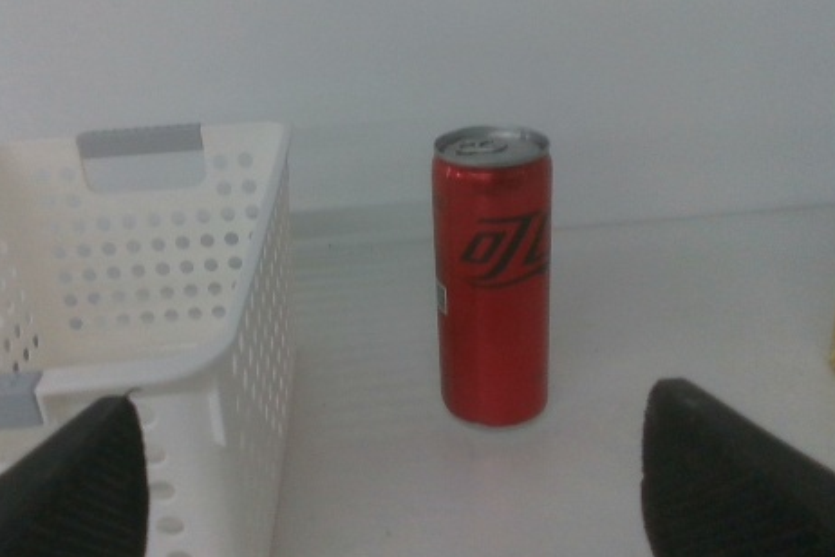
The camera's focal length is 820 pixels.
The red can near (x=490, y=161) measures 5 centimetres across.
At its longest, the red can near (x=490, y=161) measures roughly 15 centimetres.
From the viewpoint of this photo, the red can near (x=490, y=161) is 36 centimetres away.
